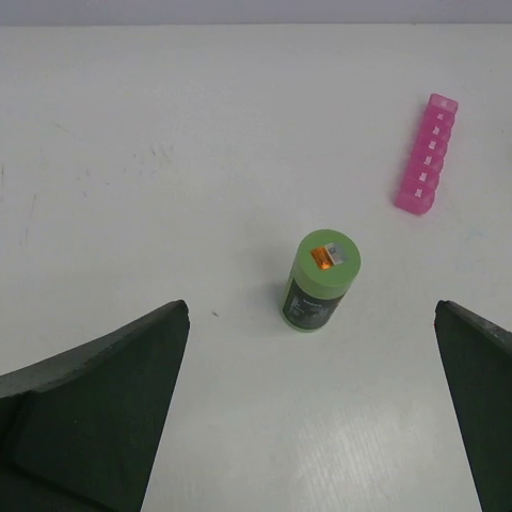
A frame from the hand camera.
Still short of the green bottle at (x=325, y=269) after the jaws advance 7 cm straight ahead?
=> Yes.
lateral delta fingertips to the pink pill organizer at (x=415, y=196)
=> 11.3 cm to the right.
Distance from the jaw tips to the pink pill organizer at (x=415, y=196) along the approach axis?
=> Around 27.2 cm.
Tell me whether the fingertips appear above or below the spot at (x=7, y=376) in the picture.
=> Above.
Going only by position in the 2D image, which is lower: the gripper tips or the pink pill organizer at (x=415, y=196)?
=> The gripper tips.
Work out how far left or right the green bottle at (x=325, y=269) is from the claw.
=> 0.9 cm to the right.
